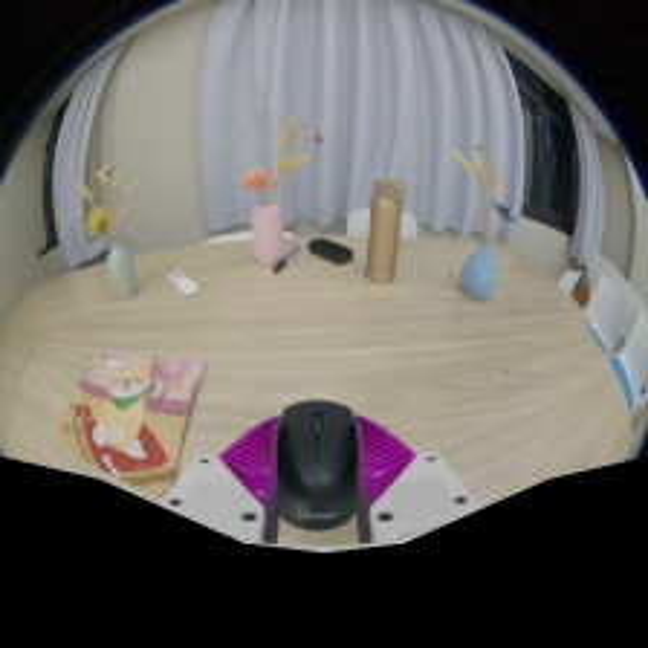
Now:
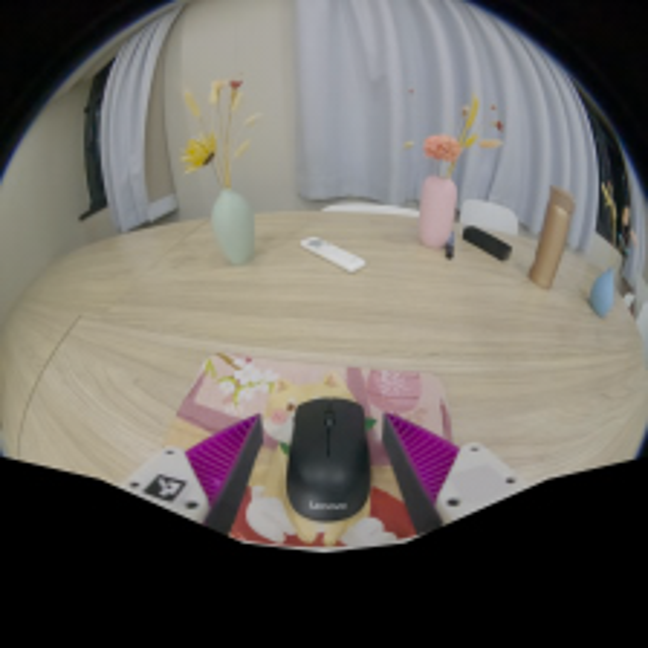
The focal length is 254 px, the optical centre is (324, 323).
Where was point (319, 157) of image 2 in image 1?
[215, 192]
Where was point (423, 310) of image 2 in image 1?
[221, 318]
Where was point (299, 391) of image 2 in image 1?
[127, 371]
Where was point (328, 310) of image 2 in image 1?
[160, 324]
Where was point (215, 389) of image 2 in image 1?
[96, 372]
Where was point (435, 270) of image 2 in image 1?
[255, 284]
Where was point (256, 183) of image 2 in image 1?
[169, 220]
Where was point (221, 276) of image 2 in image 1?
[115, 306]
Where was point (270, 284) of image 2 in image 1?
[138, 310]
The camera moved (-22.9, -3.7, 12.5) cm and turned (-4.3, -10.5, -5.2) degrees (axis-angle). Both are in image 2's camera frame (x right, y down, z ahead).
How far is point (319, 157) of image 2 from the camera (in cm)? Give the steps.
Same point in image 1: (215, 192)
Lens distortion: too large to triangulate
Estimated depth ≈ 83.0 cm
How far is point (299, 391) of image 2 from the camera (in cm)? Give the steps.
Same point in image 1: (127, 371)
Lens distortion: too large to triangulate
Estimated depth ≈ 23.2 cm
